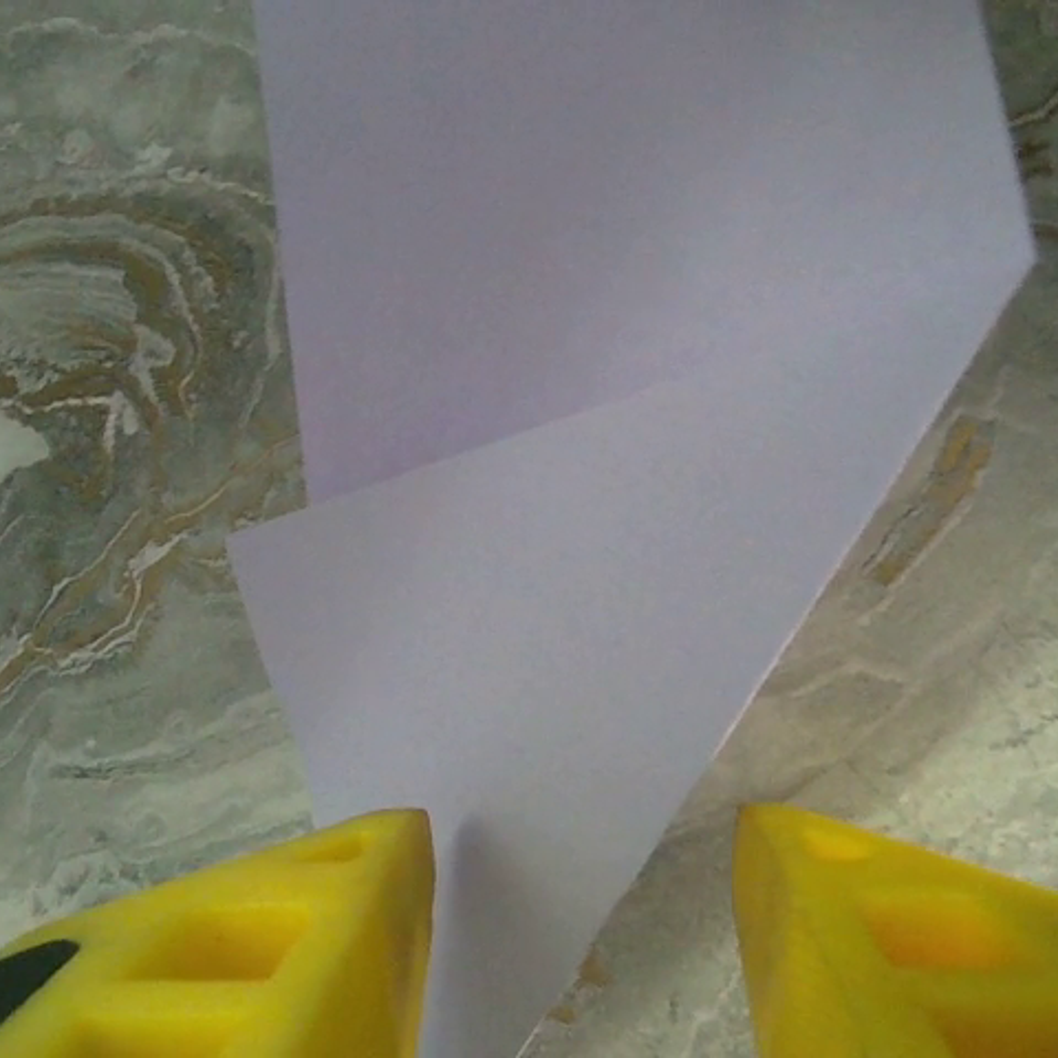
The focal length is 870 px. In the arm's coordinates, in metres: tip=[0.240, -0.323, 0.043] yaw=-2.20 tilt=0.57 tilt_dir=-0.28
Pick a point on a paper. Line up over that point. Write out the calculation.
Paper: at (519, 633)
Where the gripper would land: (618, 804)
Gap right in the picture ≈ -0.014 m
Gap up in the picture ≈ 0.023 m
Picture right, in the arm's axes = (cos(yaw), sin(yaw)) = (cos(-2.20), sin(-2.20)) = (-0.589, -0.808)
Picture up, in the arm's axes = (-sin(yaw), cos(yaw)) = (0.808, -0.589)
Move = gap right × picture right + gap up × picture up = -0.014 × (-0.589, -0.808) + 0.023 × (0.808, -0.589) = (0.027, -0.002) m
Target = tip + move = (0.240, -0.323) + (0.027, -0.002) = (0.267, -0.325) m
Length of the move = √(0.027² + (-0.002)²) = 0.027 m
Lined up before the move (within 0.02 m)? 0.027 ≥ 0.02, so no
